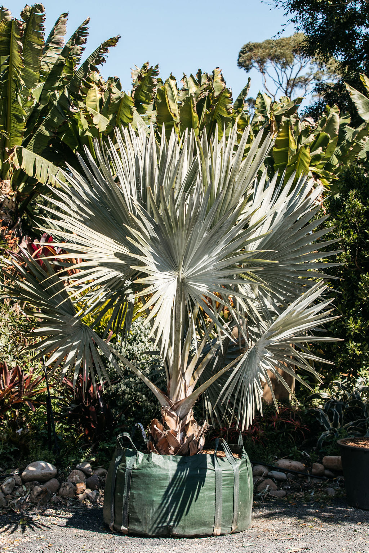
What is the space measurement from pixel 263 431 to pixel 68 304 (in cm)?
343

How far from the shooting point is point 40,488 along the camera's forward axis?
15.7 ft

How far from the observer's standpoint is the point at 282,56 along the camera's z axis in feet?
96.7

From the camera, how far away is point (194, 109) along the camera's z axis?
27.5 ft

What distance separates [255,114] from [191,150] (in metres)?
5.88

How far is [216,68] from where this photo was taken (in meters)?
9.79

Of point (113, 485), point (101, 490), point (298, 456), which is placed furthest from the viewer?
point (298, 456)

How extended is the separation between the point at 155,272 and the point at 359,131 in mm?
7872

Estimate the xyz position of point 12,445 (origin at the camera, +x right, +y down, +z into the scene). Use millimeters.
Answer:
(-2125, 2094, 5477)

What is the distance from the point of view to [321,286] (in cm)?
457

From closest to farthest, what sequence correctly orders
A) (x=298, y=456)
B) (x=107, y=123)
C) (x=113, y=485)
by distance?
(x=113, y=485)
(x=298, y=456)
(x=107, y=123)

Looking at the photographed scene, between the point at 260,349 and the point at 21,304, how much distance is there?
4.47m

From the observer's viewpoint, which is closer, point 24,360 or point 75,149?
point 24,360

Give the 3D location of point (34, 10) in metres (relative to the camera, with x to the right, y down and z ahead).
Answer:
(-2.57, -4.56, 7.59)

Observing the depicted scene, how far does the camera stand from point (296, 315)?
3998 mm

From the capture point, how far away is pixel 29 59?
8133 mm

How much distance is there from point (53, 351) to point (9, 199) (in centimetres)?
497

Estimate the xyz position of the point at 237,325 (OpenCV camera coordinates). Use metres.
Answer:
(0.48, 0.45, 4.01)

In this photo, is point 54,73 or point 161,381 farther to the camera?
point 54,73

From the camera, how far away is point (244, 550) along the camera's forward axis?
3619 millimetres

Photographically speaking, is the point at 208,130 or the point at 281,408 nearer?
the point at 281,408

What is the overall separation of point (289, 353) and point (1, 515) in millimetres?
3282

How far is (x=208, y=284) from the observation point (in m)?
3.64
